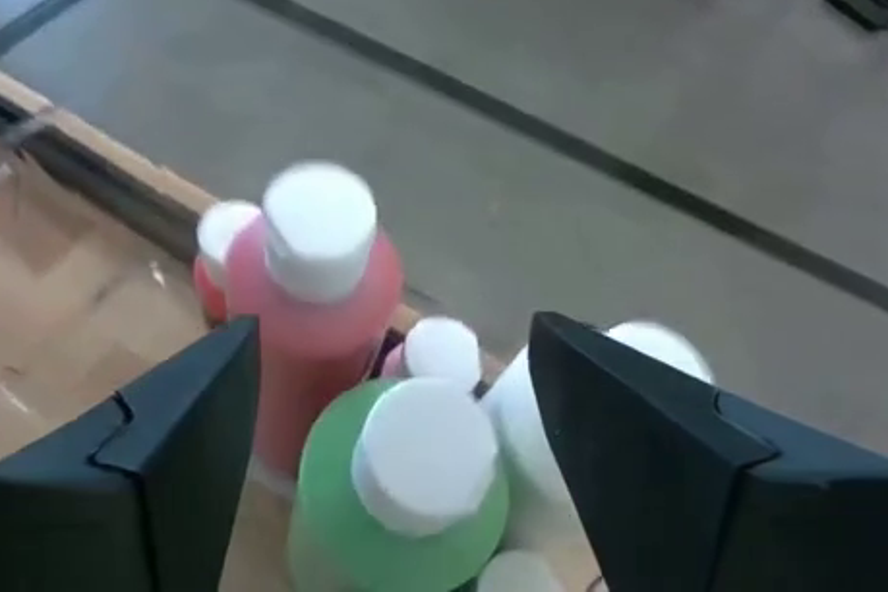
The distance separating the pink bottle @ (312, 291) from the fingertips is 0.050 m.
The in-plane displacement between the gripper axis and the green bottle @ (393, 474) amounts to 0.003 m left and 0.028 m down.
